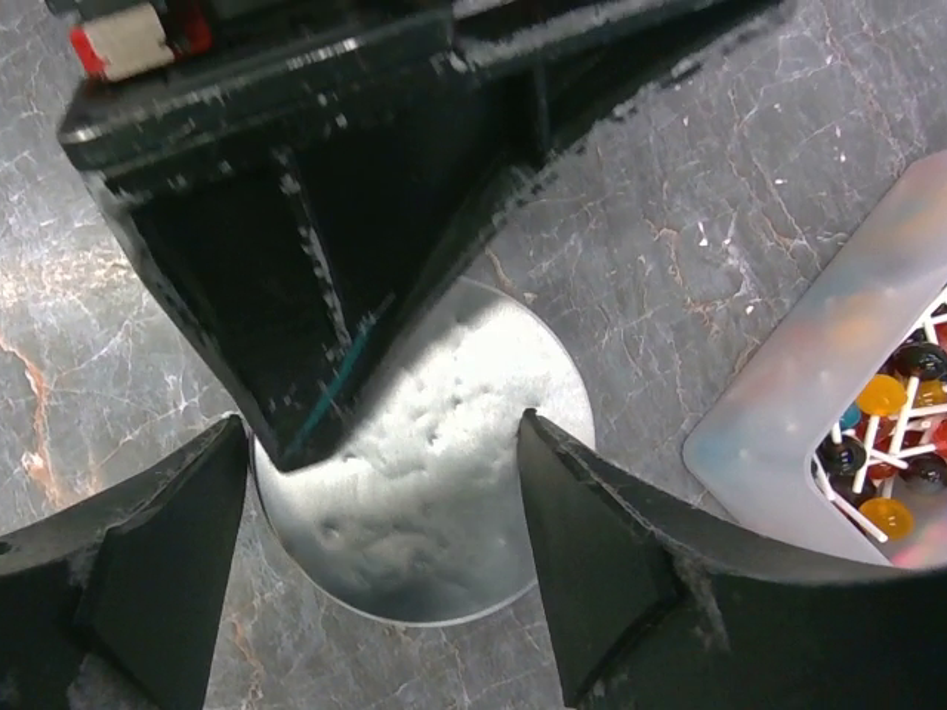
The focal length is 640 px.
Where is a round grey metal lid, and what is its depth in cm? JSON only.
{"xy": [394, 518], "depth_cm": 14.5}
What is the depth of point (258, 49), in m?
0.080
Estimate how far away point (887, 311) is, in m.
0.199
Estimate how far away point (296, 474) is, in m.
0.142
